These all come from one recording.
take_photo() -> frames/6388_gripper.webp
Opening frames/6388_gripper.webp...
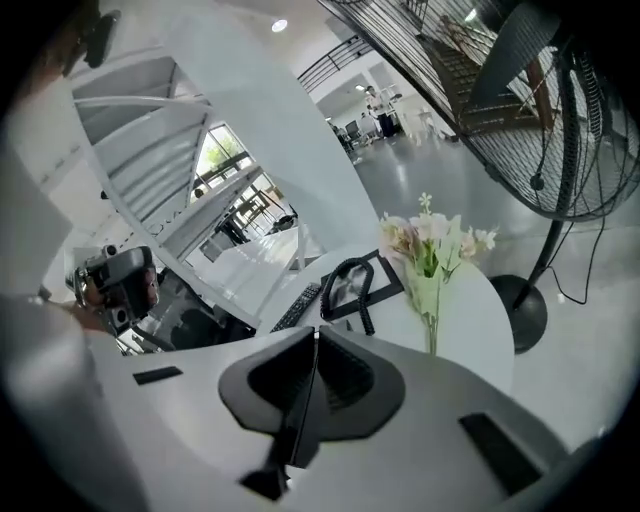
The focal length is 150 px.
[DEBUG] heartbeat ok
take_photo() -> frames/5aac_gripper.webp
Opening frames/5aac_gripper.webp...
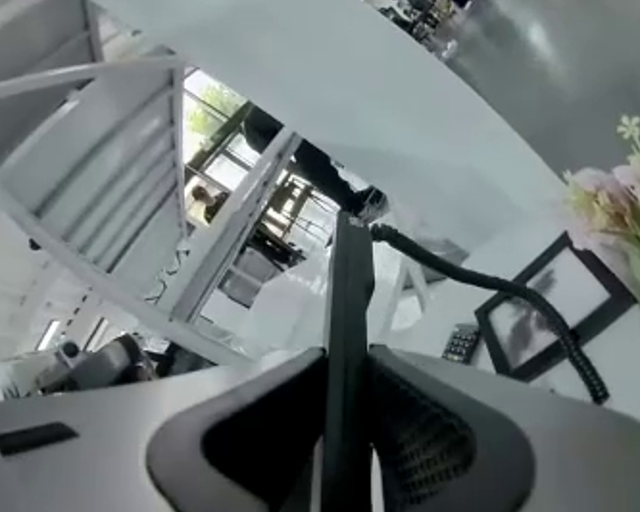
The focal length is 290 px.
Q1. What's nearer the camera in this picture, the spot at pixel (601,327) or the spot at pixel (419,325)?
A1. spot at pixel (601,327)

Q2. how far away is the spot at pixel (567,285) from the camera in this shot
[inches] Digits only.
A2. 9.2

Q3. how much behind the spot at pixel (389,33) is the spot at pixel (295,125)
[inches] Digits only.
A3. 5.1

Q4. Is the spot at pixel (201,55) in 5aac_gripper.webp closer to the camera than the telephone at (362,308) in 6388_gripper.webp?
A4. No

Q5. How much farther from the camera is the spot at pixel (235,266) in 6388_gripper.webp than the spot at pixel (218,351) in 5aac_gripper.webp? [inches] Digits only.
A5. 24.7

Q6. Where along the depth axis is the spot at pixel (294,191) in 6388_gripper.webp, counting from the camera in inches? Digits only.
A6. 21.1

